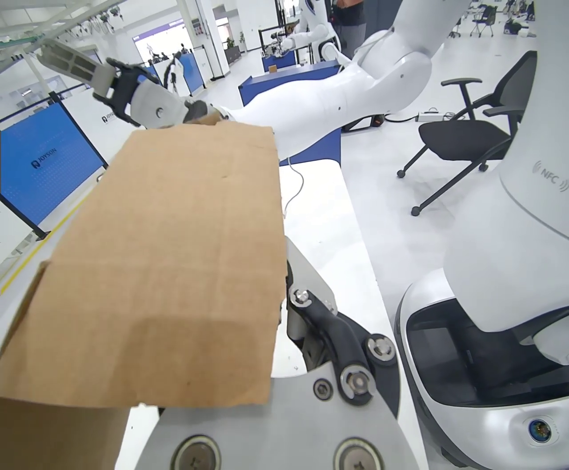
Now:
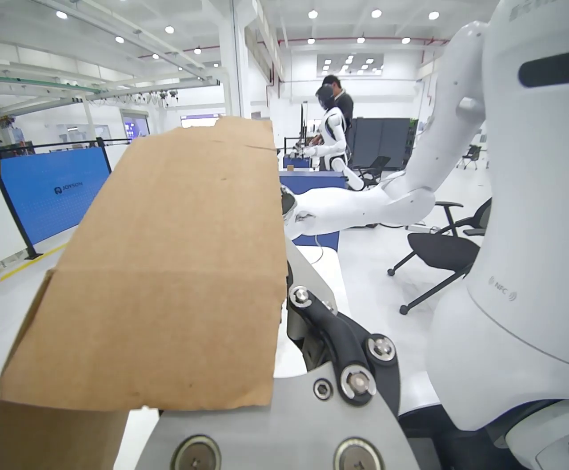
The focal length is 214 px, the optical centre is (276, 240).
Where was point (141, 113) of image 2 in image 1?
[88, 48]
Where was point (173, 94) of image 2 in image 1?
[115, 12]
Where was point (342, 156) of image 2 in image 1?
[333, 40]
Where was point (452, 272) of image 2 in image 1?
[469, 163]
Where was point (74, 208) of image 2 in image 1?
[59, 178]
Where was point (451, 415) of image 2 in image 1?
[473, 318]
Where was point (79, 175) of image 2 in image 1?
[49, 141]
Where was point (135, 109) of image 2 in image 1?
[81, 46]
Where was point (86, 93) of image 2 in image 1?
[23, 45]
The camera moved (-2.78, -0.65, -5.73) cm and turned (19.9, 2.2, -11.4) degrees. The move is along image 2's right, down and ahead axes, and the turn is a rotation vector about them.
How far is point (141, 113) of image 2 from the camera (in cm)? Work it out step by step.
Same point in image 1: (88, 48)
Lens distortion: too large to triangulate
Depth ≈ 626.9 cm
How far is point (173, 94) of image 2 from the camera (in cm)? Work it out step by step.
Same point in image 1: (115, 12)
Lens distortion: too large to triangulate
Depth ≈ 661.4 cm
